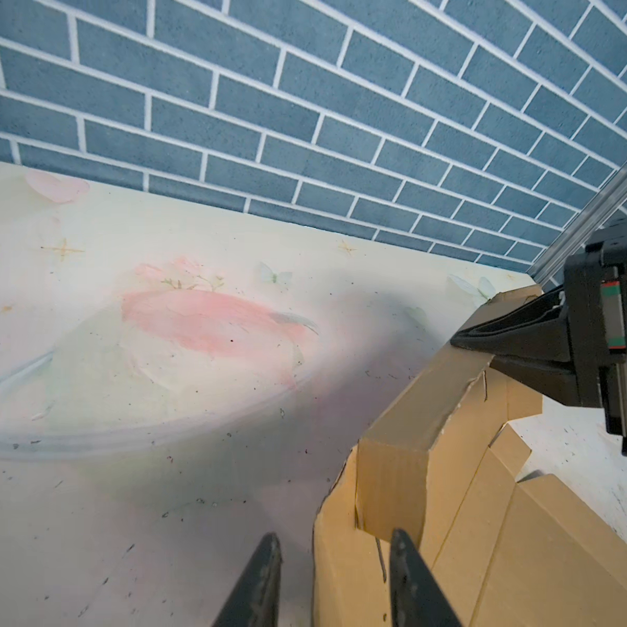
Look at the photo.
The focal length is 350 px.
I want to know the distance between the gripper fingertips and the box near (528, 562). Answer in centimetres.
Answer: 28.1 centimeters
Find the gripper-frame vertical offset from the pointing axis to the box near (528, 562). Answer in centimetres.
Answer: down: 19.3 centimeters
